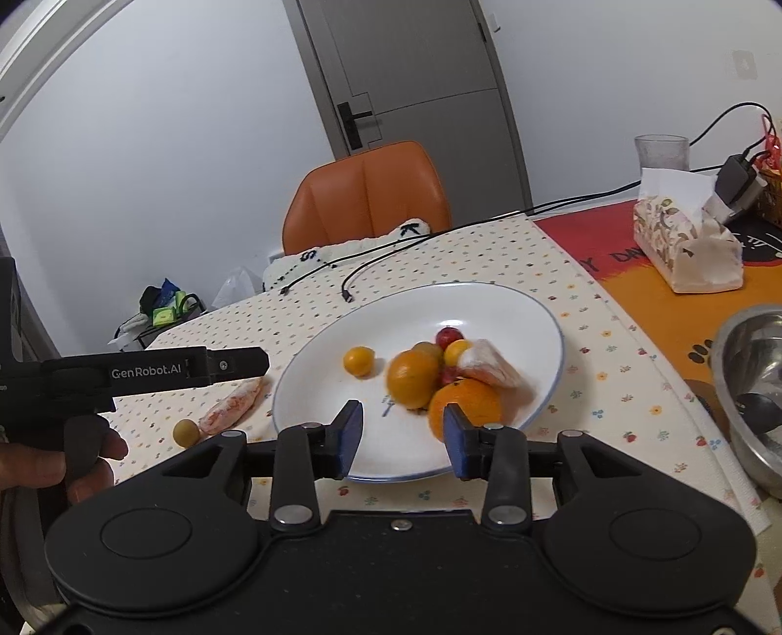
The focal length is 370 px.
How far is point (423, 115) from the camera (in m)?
1.510
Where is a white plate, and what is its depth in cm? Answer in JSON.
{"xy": [397, 448], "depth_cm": 22.6}
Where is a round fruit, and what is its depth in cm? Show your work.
Pixel: (414, 371)
Opposite edges: (408, 409), (416, 350)
Span in pixels = sqrt((416 - 408)^2 + (409 - 350)^2) = 60 px
Actual span: about 3.9 cm
Distance = focal length * actual span / span in pixels = 370 * 3.9 / 60 = 24.1 cm
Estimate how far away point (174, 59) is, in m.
1.227
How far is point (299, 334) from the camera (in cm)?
41.9
